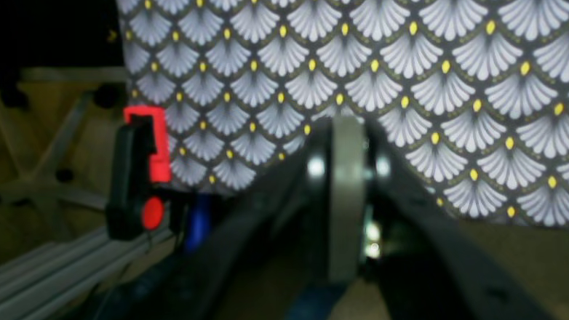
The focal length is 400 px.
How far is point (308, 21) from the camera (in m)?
0.228
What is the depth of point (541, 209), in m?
0.214
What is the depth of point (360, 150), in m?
0.099
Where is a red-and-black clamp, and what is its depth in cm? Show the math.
Location: (135, 208)
Opposite edges: (132, 238), (150, 106)
Size in the image = sqrt((150 - 132)**2 + (238 - 106)**2) = 133 px
True size ~ 9.2 cm
Depth = focal length * true size / size in the image = 400 * 9.2 / 133 = 27.7 cm
